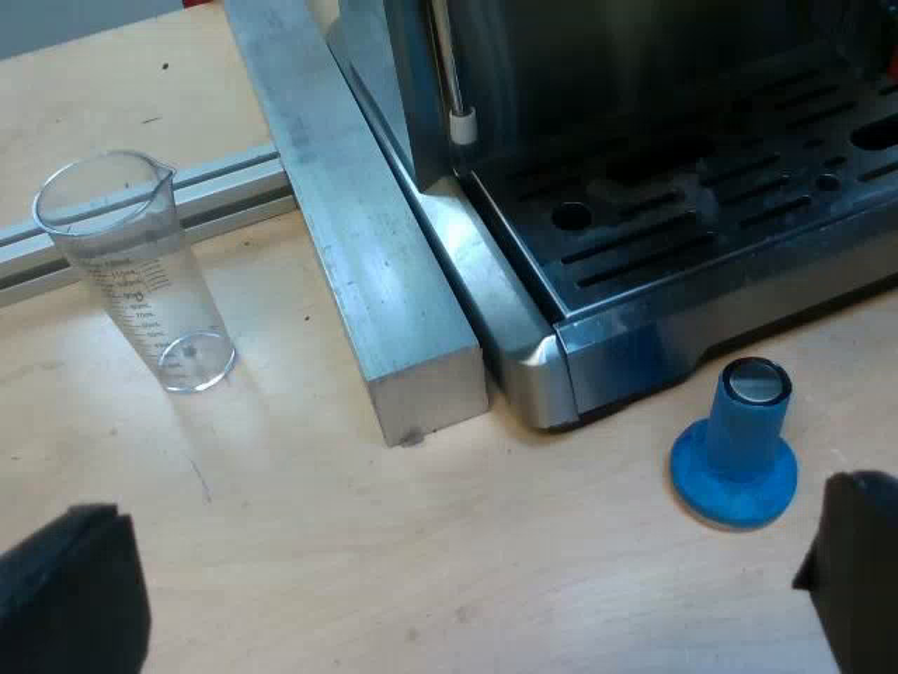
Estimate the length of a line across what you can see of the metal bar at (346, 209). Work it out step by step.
Physical size ≈ 5.1 cm
Opposite edges: (305, 225), (400, 190)
Size in pixels = √((400 - 305)² + (225 - 190)²) = 101 px
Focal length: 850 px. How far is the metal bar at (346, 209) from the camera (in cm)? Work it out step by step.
Depth = focal length × physical size / size in pixels = 850 × 5.1 / 101 = 42.9 cm
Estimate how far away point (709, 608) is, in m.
0.333
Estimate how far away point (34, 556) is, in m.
0.089
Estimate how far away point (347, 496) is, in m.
0.384
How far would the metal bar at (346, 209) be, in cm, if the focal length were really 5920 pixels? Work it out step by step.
Depth = focal length × physical size / size in pixels = 5920 × 5.1 / 101 = 298.9 cm
